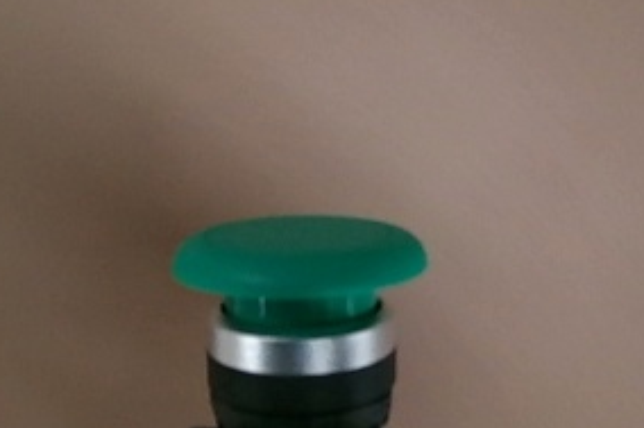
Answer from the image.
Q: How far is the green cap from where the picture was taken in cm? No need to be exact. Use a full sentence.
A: The estimated depth of the green cap from the camera is 14 cm.
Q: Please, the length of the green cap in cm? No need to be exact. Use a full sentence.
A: Measured along its longest side, the green cap is about 4 cm.
